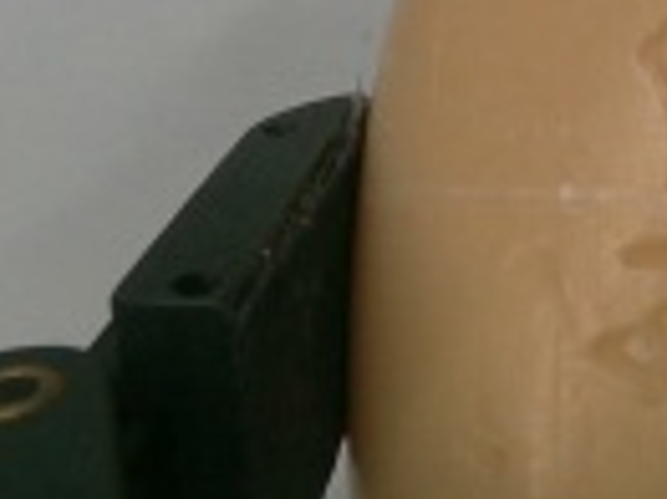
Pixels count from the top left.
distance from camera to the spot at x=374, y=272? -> 3.1 inches.
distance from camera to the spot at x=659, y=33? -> 2.9 inches.
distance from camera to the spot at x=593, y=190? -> 2.8 inches.
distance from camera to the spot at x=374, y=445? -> 3.0 inches.
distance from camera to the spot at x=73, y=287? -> 6.6 inches.
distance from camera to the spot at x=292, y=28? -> 6.8 inches.
